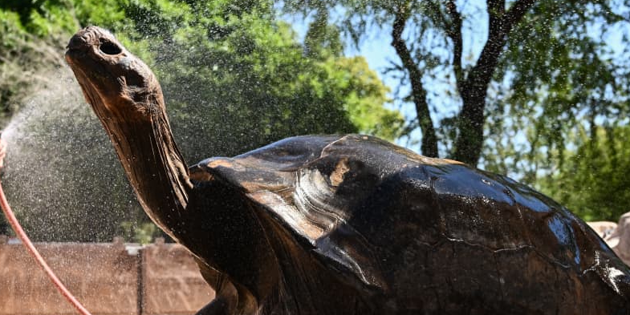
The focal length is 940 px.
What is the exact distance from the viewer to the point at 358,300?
2.71 meters

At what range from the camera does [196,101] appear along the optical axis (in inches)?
484

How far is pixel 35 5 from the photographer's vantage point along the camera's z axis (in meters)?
22.0

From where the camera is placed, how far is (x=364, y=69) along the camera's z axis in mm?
20435

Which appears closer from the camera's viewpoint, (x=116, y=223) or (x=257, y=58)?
(x=257, y=58)

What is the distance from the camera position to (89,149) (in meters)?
13.7

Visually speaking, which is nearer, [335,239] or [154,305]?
[335,239]

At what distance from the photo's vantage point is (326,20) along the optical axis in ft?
37.4

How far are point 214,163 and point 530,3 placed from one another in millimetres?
8266

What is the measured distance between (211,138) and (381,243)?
9492 millimetres

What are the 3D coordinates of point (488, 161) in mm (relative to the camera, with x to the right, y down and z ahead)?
(2228, 51, 12138)

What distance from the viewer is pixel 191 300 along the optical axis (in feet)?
34.7

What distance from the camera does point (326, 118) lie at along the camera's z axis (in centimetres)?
1196

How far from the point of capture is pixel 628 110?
1238 centimetres

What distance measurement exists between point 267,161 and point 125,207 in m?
11.8

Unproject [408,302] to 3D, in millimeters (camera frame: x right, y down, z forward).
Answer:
(272, 425, 2761)

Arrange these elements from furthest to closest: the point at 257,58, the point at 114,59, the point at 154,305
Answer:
the point at 257,58
the point at 154,305
the point at 114,59

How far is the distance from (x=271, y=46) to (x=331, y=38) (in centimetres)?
124

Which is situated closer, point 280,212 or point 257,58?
point 280,212

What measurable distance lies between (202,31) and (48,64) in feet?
25.3

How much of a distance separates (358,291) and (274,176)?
1.48ft

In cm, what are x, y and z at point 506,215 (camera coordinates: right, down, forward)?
(61, 18, 301)

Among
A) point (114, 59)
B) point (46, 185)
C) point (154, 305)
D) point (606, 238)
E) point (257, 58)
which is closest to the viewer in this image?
point (114, 59)
